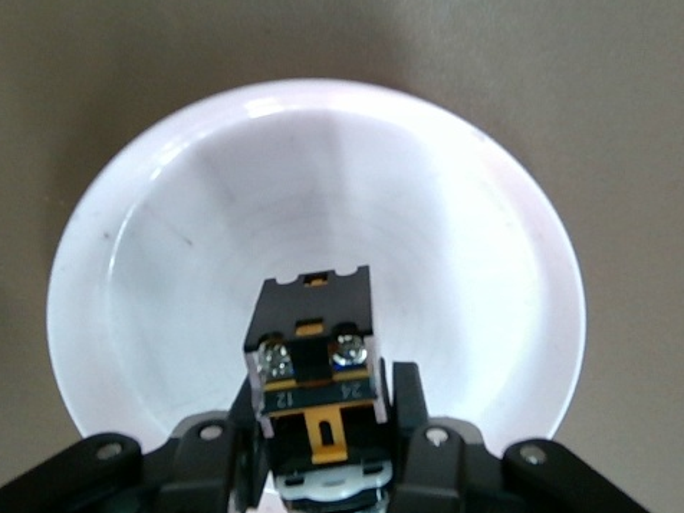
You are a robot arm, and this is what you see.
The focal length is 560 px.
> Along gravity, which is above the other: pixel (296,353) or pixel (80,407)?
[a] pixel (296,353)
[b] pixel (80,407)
[a]
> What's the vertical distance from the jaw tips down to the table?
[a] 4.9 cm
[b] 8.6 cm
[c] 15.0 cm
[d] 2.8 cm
[a]
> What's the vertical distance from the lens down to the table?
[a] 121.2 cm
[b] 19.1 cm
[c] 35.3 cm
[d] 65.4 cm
[b]
